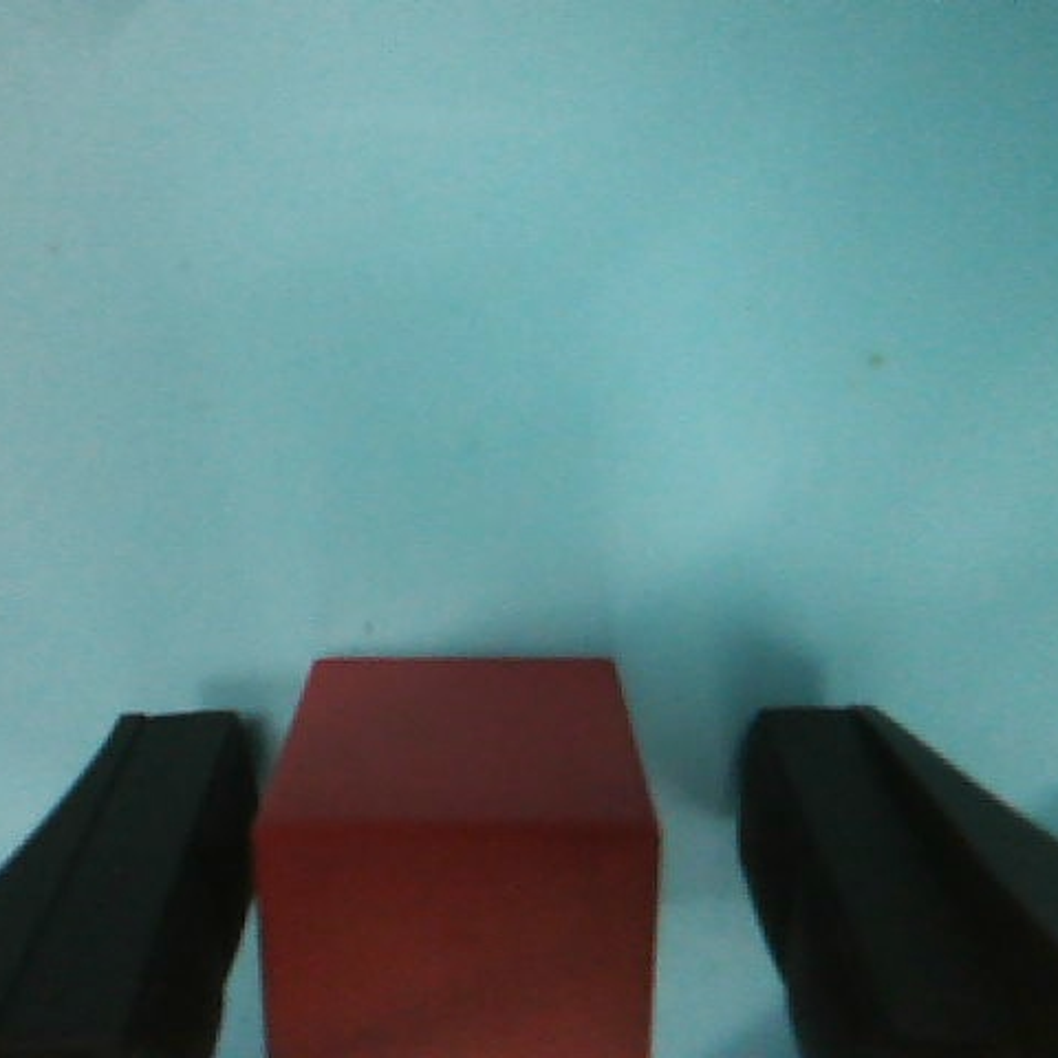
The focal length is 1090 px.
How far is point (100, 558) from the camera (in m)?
0.13
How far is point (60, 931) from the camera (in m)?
0.08
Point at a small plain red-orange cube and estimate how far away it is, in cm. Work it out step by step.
Location: (452, 862)
Opposite edges: (256, 857), (660, 857)
Apparent span = 660 - 256 = 404 px
Physical span: about 3.5 cm
Depth = focal length * physical span / apparent span = 1090 * 3.5 / 404 = 9.4 cm
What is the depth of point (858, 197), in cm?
12.0
